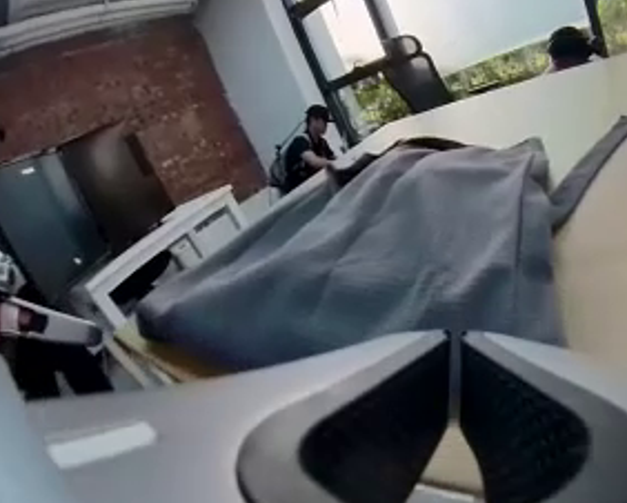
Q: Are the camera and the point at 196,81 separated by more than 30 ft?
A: no
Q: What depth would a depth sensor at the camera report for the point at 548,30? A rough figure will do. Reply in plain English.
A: Somewhere near 5 ft.
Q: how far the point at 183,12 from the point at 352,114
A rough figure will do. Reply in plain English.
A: My estimate is 7 ft.
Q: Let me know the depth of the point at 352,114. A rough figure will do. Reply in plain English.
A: Somewhere near 10 ft.
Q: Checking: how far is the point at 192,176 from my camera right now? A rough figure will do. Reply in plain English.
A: The depth is 12 ft.
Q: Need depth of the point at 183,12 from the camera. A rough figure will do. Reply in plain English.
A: I'd estimate 11 ft.
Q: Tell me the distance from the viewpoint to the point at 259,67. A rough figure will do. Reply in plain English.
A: 10 ft or so.
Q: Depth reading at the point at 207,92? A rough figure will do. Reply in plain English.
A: I'd estimate 12 ft.
